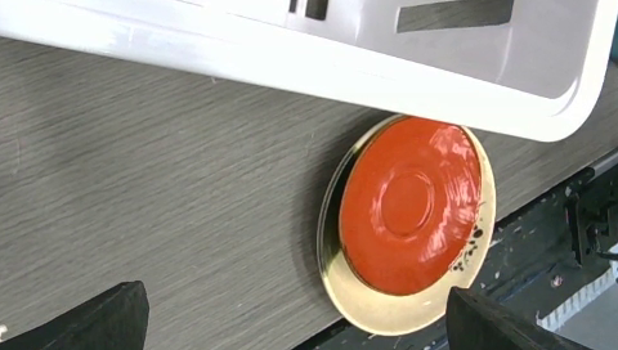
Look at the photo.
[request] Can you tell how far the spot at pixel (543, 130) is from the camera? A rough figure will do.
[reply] Depth: 0.22 m.
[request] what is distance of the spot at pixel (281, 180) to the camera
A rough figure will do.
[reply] Roughly 0.33 m.
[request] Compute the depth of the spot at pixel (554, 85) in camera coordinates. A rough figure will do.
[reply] Somewhere near 0.23 m.
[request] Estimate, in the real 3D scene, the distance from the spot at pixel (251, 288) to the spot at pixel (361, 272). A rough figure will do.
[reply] Approximately 0.07 m.
